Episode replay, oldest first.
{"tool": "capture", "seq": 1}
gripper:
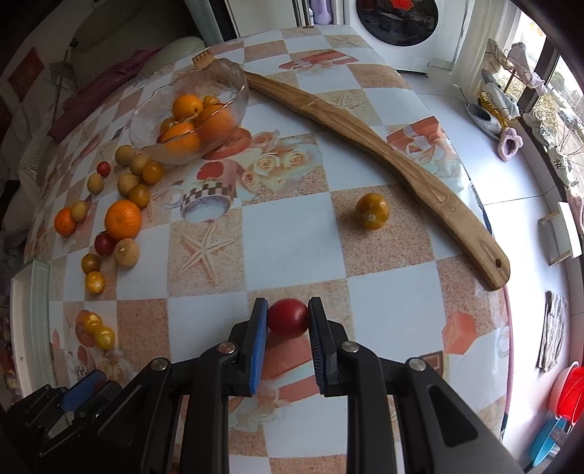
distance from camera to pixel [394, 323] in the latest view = 12.6 cm
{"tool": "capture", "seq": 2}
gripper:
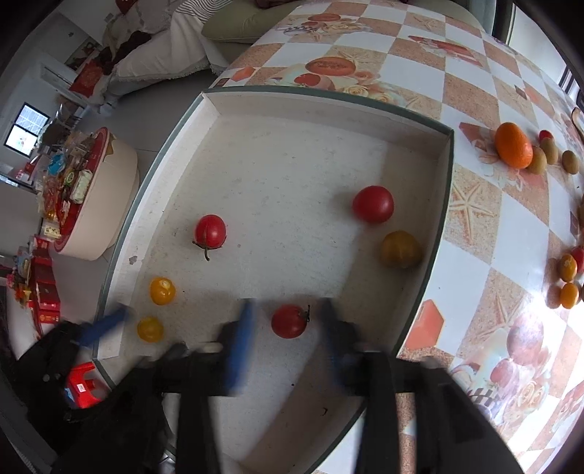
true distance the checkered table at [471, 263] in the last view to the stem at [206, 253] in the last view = 17.8 cm
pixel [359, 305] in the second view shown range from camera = 12.3 cm
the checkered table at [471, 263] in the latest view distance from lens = 10.9 cm
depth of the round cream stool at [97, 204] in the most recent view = 77.3 cm
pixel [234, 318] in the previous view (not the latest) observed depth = 14.2 cm
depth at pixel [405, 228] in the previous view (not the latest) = 14.3 cm
